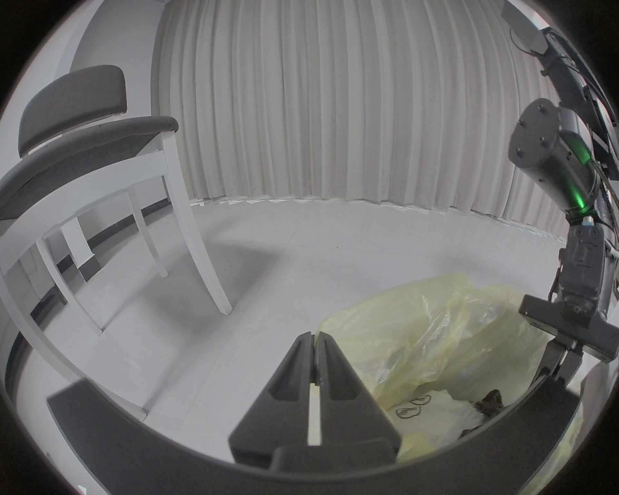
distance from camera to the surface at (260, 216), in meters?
0.994 meters
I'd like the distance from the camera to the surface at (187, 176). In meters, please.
1.362 meters
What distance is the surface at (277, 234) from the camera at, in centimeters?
77.7 centimeters
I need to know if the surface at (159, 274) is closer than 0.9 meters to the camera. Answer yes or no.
Yes
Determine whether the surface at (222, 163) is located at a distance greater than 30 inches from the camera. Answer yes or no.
Yes
